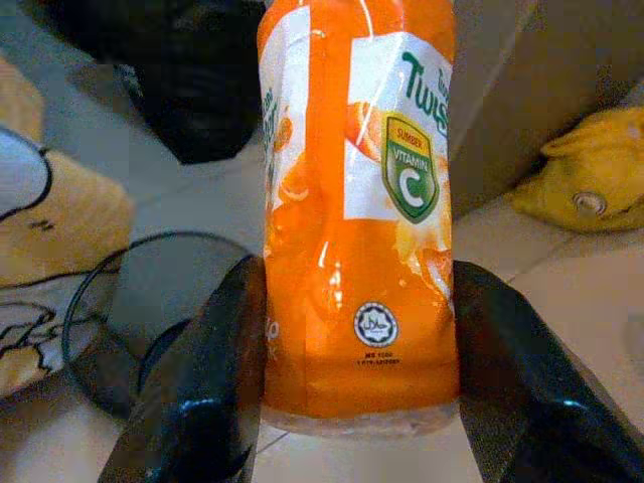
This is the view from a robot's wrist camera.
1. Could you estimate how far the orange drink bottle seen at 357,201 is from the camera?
Around 8.1 centimetres.
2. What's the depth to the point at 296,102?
Maybe 8.9 centimetres.
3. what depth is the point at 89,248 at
The camera is 42.2 centimetres from the point at 89,248.
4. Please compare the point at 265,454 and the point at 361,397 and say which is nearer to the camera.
Going with the point at 361,397.
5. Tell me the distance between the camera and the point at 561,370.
6.1 centimetres or so.
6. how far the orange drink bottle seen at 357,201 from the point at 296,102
It's about 2.7 centimetres.
